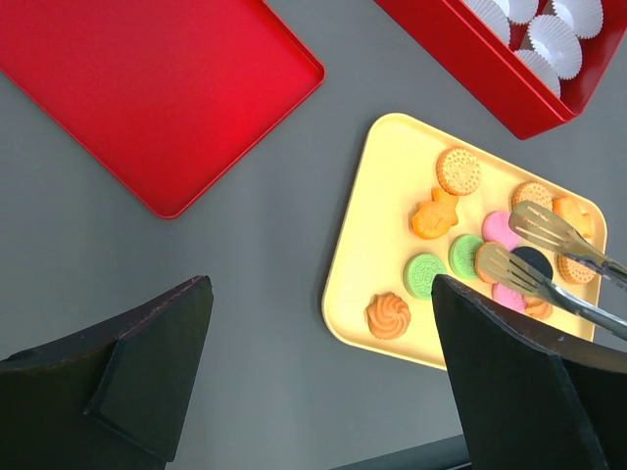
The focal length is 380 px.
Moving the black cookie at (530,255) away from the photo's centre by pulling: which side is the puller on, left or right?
right
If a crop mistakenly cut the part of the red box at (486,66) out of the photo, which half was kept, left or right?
left
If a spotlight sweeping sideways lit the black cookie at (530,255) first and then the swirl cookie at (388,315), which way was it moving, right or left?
left
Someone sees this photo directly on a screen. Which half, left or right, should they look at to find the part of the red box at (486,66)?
right
